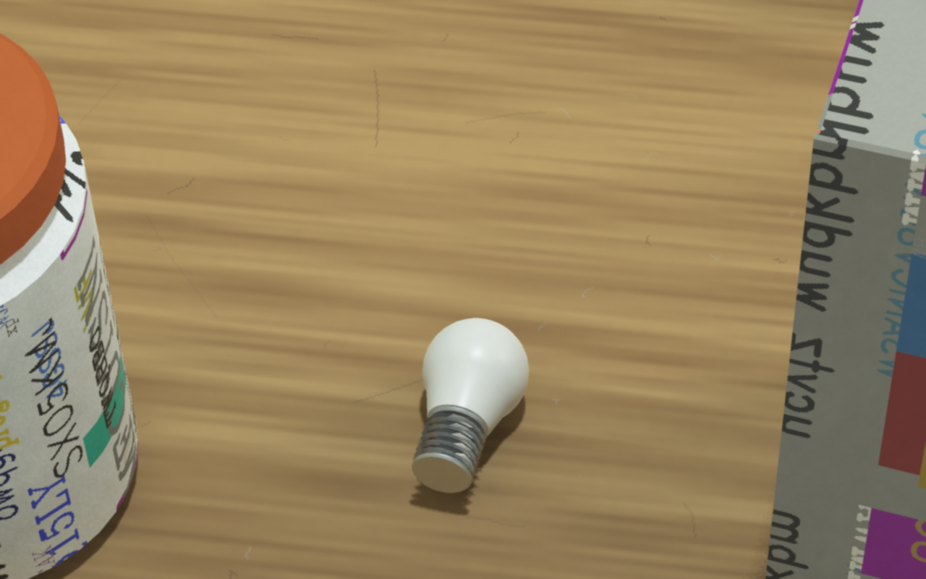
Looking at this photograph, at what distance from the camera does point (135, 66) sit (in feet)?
2.218

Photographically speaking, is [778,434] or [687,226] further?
[687,226]

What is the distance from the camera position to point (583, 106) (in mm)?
663

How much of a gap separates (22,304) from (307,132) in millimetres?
161

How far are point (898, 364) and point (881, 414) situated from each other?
0.015 metres

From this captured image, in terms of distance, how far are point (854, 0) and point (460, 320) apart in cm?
14.4

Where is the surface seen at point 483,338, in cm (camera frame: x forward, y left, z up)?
(58.7, -0.5, -1.1)

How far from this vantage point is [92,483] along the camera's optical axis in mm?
566

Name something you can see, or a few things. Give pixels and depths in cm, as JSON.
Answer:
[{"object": "bulb", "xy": [466, 399], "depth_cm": 58.2}]

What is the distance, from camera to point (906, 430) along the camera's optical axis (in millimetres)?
475

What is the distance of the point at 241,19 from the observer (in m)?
0.686

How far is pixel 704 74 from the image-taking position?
66.9 cm

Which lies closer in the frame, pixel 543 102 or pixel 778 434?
pixel 778 434

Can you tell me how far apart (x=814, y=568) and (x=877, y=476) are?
3.5 centimetres

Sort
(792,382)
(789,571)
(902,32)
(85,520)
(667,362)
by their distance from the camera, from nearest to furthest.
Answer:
1. (902,32)
2. (792,382)
3. (789,571)
4. (85,520)
5. (667,362)

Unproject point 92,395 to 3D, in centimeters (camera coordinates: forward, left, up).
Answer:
(55.0, 7.6, -2.2)

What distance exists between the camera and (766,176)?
0.646 metres

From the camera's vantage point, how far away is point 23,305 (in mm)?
512
